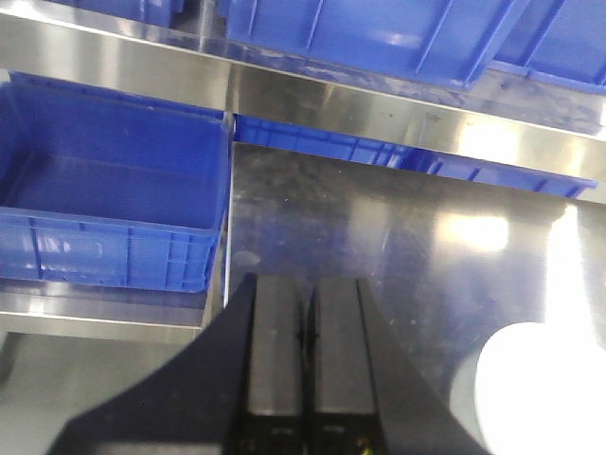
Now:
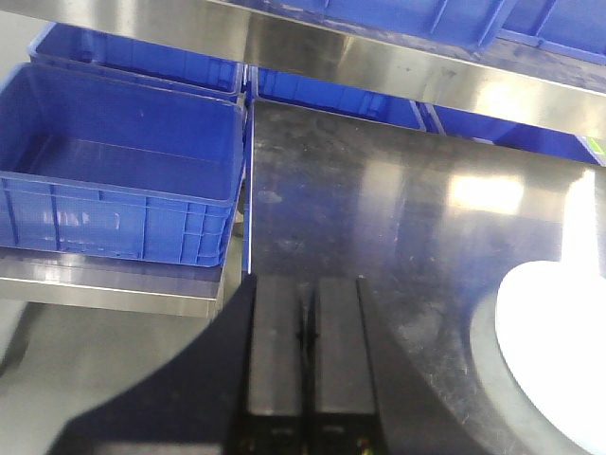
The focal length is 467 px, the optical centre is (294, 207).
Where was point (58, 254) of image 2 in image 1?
[40, 283]
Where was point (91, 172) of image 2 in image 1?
[74, 193]
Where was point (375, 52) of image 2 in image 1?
[357, 99]
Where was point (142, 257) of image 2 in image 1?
[126, 284]
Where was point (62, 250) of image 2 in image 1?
[44, 279]
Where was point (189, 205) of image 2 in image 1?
[173, 234]
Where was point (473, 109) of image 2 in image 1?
[456, 151]
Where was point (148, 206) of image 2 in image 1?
[130, 236]
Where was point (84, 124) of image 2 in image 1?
[67, 142]
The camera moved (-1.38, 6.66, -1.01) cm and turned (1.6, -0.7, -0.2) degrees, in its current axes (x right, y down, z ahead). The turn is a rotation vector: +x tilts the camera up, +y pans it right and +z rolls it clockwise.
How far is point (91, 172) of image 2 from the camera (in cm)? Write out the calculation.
Same point in image 1: (74, 193)
Lens distortion: small
Corrected for the turn = (74, 193) rotated by (-1.6, 0.7, 0.2) degrees = (81, 205)
Parallax in y = 205 - 172 = 33 px
Pixels from centre = 205 - 207 = -2 px
Depth = (focal length × move down - pixels from centre × move ahead) / parallax = (467 × 6.66 - (-2) × (-1.01)) / 33 = (3110.22 - 2.02) / 33 = 3108.2 / 33 = 94.2 cm
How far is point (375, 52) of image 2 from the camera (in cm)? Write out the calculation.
Same point in image 1: (357, 99)
Lens distortion: small
Corrected for the turn = (357, 99) rotated by (-1.6, 0.7, 0.2) degrees = (363, 113)
Parallax in y = 113 - 52 = 61 px
Pixels from centre = 113 - 207 = -94 px
Depth = (focal length × move down - pixels from centre × move ahead) / parallax = (467 × 6.66 - (-94) × (-1.01)) / 61 = (3110.22 - 94.94) / 61 = 3015.28 / 61 = 49.4 cm
